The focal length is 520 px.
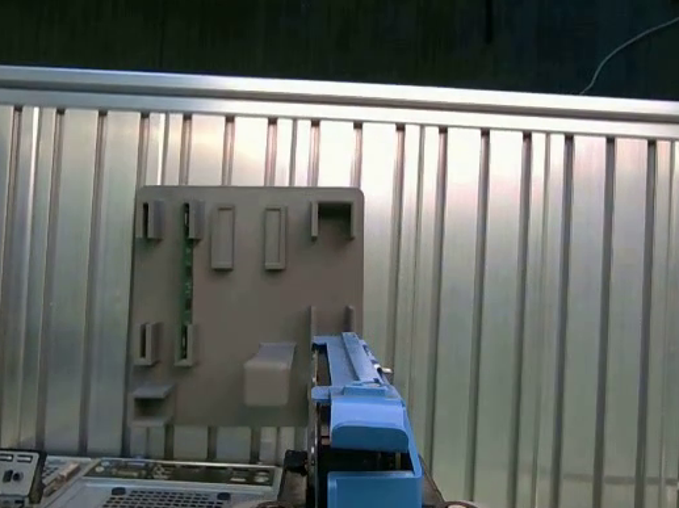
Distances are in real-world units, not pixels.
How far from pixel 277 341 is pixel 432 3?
3.800 ft

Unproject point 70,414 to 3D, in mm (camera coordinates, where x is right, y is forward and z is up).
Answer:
(-248, 466, -147)

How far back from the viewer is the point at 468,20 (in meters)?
1.328

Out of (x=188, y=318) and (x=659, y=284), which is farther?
(x=659, y=284)

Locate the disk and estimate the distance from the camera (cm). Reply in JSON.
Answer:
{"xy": [355, 393], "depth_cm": 13.0}

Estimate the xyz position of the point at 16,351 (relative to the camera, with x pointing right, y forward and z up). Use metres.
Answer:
(-0.298, 0.464, -0.090)

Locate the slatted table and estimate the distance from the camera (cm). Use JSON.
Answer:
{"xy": [558, 302], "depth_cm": 49.0}

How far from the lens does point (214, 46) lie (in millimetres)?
1291

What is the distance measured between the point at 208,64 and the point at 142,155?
35.91 inches

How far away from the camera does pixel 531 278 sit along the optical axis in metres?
0.489

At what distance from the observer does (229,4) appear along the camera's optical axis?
1.299 meters

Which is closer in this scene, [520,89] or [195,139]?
[195,139]

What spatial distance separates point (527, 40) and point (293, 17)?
599 mm

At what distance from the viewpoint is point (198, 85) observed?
476mm

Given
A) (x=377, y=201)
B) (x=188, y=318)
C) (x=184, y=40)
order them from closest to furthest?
(x=188, y=318) → (x=377, y=201) → (x=184, y=40)

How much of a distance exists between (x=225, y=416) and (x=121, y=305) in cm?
13.9

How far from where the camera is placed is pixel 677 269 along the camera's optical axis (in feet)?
1.629

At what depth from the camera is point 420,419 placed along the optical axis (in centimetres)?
48.0

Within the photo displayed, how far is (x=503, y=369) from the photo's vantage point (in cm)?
48.5
